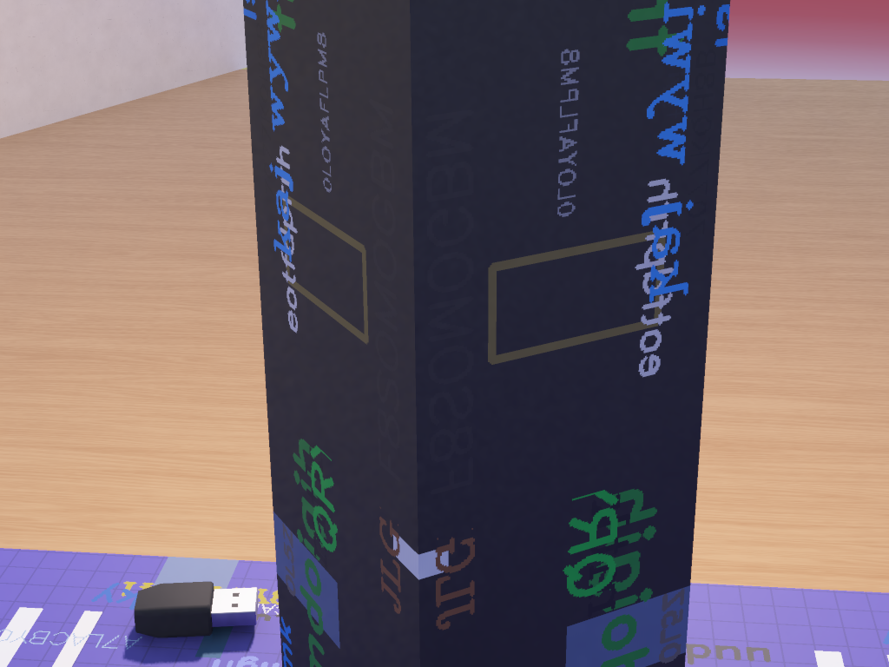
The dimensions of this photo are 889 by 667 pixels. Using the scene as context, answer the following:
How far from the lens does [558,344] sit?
270 mm

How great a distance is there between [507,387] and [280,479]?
0.271ft

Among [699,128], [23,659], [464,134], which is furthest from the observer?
[23,659]

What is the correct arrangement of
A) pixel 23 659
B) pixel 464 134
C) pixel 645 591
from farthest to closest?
pixel 23 659 → pixel 645 591 → pixel 464 134

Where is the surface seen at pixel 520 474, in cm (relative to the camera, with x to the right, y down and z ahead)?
(1.4, 2.6, 27.6)

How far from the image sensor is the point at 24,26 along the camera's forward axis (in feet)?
13.290

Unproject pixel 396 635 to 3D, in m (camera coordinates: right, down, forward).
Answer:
(-0.009, 0.059, 0.288)

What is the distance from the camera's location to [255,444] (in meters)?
2.348

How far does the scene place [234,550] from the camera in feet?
6.727

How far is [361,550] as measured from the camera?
295 mm

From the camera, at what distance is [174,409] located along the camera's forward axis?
2.467 m

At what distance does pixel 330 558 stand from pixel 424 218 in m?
0.096

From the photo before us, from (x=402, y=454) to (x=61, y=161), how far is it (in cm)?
374.0

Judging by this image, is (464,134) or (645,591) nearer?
(464,134)

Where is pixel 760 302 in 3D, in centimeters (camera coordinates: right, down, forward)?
(62.2, -6.1, 289.6)

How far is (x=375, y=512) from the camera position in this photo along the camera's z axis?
285 mm

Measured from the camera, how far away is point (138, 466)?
2280 millimetres

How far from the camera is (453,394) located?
0.262 m

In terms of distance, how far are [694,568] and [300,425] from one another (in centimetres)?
175.3

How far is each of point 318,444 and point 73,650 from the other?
12.6cm

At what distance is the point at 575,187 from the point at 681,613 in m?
0.103

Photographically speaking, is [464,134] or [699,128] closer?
[464,134]
